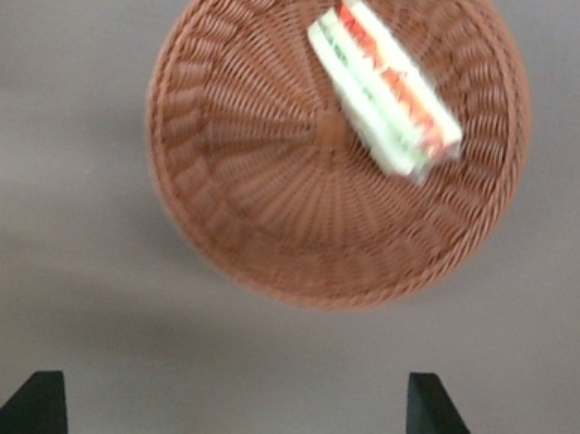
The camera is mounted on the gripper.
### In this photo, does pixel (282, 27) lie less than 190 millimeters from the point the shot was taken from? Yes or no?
No

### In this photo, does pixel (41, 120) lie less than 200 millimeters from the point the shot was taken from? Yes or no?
No

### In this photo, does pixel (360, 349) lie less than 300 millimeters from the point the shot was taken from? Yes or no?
No

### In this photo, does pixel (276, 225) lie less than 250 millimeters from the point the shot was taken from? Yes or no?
No

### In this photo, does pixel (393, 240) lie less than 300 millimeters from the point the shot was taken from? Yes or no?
No

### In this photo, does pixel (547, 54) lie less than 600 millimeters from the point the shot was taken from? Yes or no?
Yes

